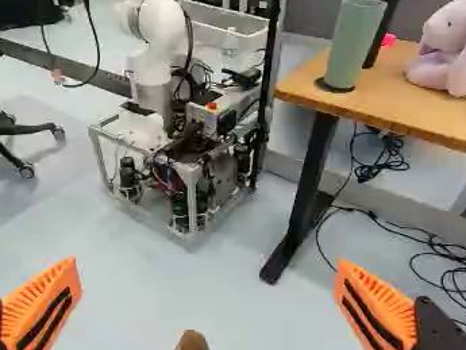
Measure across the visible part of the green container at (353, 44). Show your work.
Actual size ≈ 7.3 cm
Edges: (334, 39), (369, 49)
Apparent size = √((369 − 334)² + (49 − 39)²) = 36 px
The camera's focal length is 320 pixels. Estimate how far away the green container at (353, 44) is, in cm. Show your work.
Depth = focal length × actual size ÷ apparent size = 320 × 7.3 ÷ 36 = 64.9 cm
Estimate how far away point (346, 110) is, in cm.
65.7
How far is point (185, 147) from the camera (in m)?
1.08
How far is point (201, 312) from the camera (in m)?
1.08
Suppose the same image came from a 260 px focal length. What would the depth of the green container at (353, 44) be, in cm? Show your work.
Depth = focal length × actual size ÷ apparent size = 260 × 7.3 ÷ 36 = 52.7 cm
